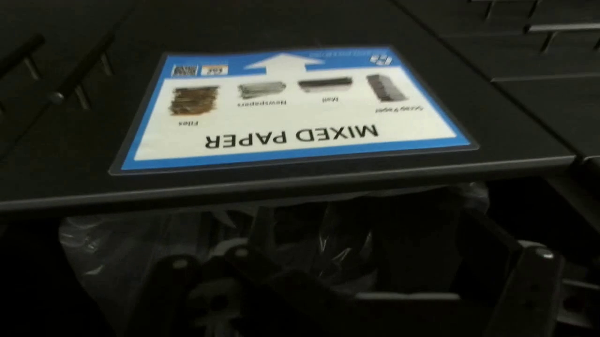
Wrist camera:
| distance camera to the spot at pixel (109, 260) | 33.1 cm. |
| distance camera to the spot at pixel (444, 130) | 30.4 cm. |
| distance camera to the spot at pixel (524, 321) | 7.7 cm. |
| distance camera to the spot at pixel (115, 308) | 36.2 cm. |
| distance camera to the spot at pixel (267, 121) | 31.1 cm. |
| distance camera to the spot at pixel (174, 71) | 38.9 cm. |
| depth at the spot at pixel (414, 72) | 39.5 cm. |
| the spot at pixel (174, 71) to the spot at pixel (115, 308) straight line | 26.4 cm. |
